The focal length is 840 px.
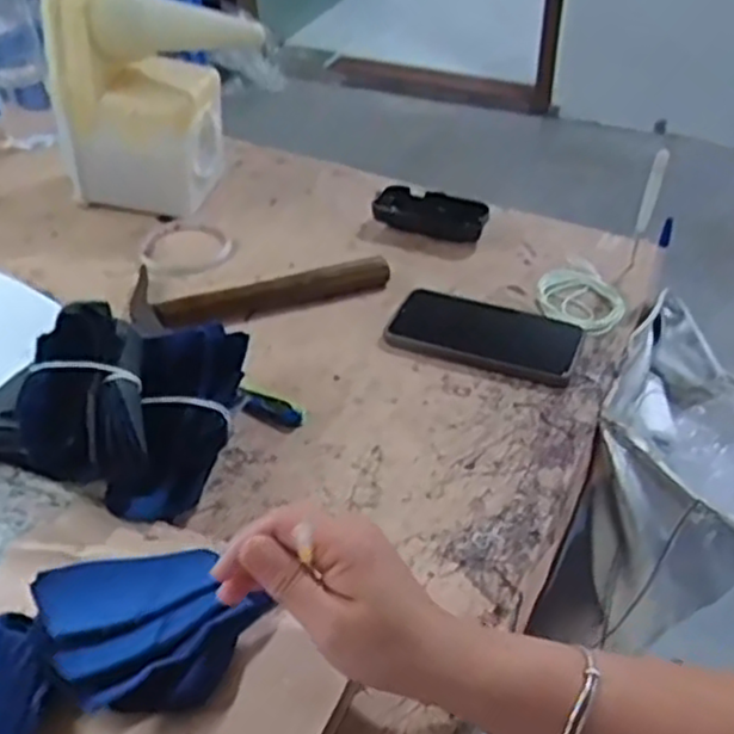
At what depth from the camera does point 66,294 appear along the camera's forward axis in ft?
2.474

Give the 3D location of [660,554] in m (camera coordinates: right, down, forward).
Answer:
(0.244, 0.156, 0.678)

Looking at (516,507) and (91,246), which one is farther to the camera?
(91,246)

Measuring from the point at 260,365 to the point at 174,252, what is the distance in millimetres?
206

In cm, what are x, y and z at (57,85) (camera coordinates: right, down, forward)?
(-26.9, -24.6, 76.4)

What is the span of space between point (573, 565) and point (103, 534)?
393 mm

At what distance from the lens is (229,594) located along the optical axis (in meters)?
0.404

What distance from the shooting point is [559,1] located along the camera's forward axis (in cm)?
267.3

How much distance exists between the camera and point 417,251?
2.607 feet

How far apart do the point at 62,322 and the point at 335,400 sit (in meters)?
0.202

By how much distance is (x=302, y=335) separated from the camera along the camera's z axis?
27.15 inches

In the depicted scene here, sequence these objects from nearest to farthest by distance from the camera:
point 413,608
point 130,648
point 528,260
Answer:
point 413,608 → point 130,648 → point 528,260

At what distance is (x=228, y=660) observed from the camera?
0.447 meters

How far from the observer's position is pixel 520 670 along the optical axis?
39.4 centimetres

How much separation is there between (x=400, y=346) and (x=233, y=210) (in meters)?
0.273

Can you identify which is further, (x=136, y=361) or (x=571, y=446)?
(x=571, y=446)

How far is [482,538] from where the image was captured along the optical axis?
535mm

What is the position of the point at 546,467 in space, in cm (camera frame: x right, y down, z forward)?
(12.6, 7.1, 58.3)

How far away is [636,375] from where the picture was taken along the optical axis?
0.731 m

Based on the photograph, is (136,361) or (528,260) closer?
(136,361)

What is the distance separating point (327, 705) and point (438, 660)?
0.266 feet

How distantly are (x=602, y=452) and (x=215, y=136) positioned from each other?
1.601 feet

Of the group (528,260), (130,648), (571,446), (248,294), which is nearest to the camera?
(130,648)
